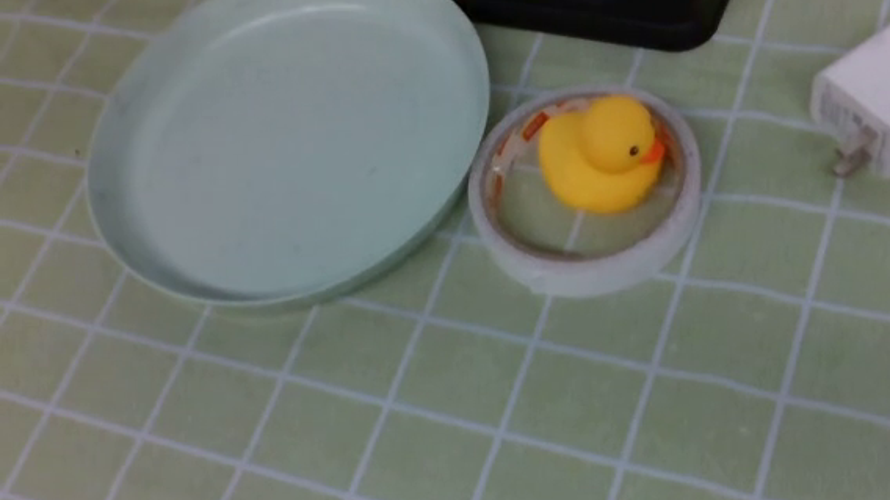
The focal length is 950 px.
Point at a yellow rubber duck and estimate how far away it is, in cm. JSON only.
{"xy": [600, 151], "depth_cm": 33.5}
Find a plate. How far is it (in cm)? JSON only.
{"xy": [287, 140], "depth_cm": 40.9}
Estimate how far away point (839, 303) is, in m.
0.330
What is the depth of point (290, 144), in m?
0.408
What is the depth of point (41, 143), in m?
0.435
